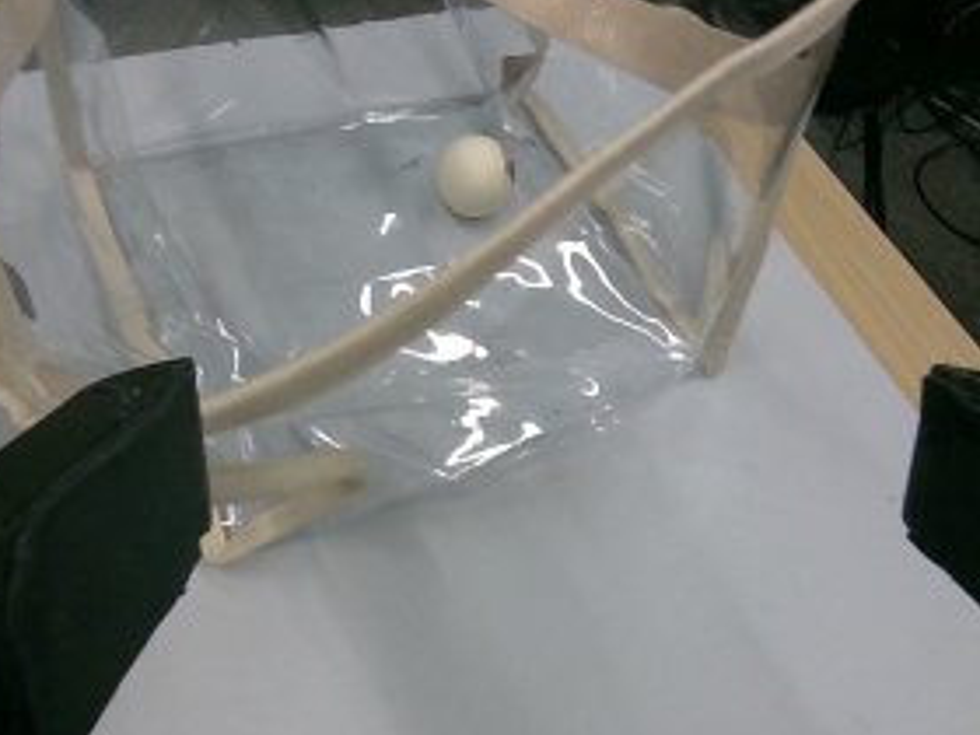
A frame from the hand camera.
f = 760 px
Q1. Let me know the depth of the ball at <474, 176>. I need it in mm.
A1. Depth: 368 mm.

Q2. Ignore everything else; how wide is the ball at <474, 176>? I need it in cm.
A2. Best guess: 3.8 cm.

